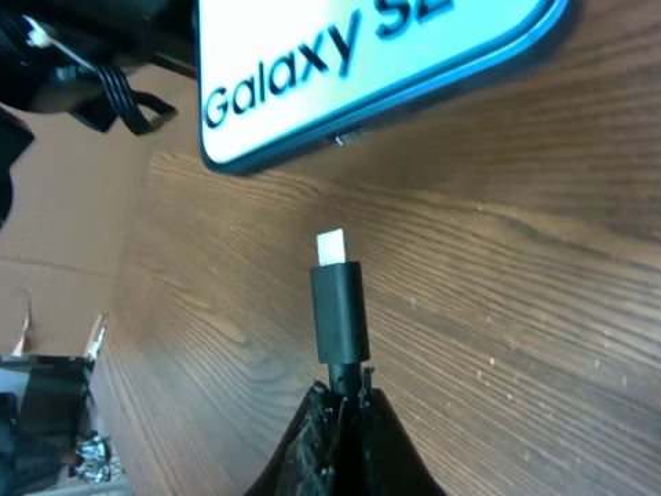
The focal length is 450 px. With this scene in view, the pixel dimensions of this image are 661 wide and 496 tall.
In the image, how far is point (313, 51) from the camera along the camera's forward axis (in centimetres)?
7.5

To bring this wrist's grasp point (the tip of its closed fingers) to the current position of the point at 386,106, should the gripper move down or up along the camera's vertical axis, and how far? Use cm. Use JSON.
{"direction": "up", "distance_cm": 5.5}

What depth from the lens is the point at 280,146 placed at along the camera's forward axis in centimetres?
8.0

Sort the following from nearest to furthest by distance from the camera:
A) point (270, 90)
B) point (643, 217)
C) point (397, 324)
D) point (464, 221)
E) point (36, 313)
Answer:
point (270, 90)
point (643, 217)
point (464, 221)
point (397, 324)
point (36, 313)

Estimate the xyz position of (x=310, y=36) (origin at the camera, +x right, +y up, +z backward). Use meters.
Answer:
(-0.003, 0.036, -0.075)

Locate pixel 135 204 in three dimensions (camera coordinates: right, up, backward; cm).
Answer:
(-33.8, 7.6, -79.8)

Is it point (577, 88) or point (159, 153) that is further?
point (159, 153)

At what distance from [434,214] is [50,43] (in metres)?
0.216

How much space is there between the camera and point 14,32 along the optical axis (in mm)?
152

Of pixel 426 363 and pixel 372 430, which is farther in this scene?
pixel 426 363

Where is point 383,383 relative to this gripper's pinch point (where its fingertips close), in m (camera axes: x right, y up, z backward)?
(0.030, -0.056, -0.200)

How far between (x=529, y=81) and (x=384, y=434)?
248 millimetres

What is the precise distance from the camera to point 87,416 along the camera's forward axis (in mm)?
3722

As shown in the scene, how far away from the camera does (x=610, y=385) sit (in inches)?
7.60

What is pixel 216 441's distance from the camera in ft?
1.460

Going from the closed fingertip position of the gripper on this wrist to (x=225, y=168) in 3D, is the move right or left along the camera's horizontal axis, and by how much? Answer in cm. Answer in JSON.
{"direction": "left", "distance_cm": 2.7}

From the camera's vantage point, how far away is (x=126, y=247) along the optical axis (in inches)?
31.23

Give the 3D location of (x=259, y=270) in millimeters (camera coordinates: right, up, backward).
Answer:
(-68, -22, -442)

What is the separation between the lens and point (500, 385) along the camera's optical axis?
0.764ft

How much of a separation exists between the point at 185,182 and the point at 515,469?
1.815ft

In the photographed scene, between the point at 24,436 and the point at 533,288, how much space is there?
419.1 centimetres

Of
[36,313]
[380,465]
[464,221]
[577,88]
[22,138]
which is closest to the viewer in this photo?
[380,465]

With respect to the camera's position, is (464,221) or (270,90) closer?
(270,90)

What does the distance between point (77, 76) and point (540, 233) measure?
218 millimetres

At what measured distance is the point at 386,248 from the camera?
12.46 inches

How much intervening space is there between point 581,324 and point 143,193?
728mm

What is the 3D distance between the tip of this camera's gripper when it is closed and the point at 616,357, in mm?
159
